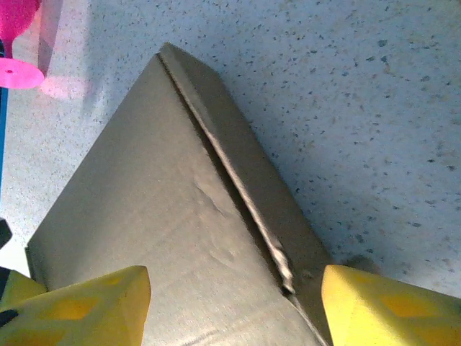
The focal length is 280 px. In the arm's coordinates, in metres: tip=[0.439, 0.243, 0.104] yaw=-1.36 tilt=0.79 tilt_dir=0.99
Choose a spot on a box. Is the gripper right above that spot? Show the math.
Box: pixel (176, 192)
Going straight down, the gripper lands at: (296, 254)
Offset right in the picture ≈ -0.066 m
Offset up in the picture ≈ 0.031 m
Picture right, in the arm's axes = (cos(yaw), sin(yaw)) = (cos(-1.36), sin(-1.36)) = (0.209, -0.978)
Picture up, in the arm's axes = (-sin(yaw), cos(yaw)) = (0.978, 0.209)
Move = offset right × picture right + offset up × picture up = -0.066 × (0.209, -0.978) + 0.031 × (0.978, 0.209) = (0.017, 0.071) m
New position = tip + move = (0.439, 0.243) + (0.017, 0.071) = (0.456, 0.314) m
Length of the move = √(0.017² + 0.071²) = 0.073 m
Lined up (within 0.02 m)? 0.073 ≥ 0.02, so no
